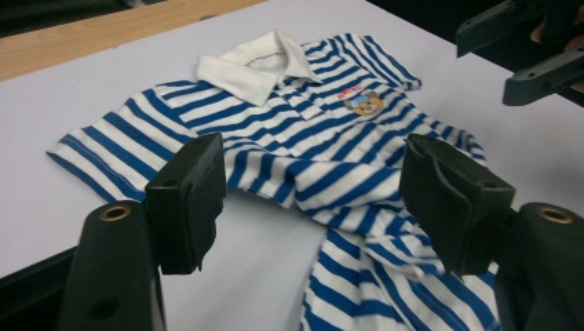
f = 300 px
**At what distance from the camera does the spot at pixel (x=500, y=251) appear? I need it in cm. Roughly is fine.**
7 centimeters

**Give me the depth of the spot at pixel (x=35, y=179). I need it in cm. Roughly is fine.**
20 centimeters

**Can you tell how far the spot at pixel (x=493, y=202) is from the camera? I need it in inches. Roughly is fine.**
3 inches

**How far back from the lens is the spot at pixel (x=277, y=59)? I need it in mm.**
323 millimeters

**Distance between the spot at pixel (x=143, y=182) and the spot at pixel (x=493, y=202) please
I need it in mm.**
208 millimeters

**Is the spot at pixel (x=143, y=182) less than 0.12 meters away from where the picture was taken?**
no

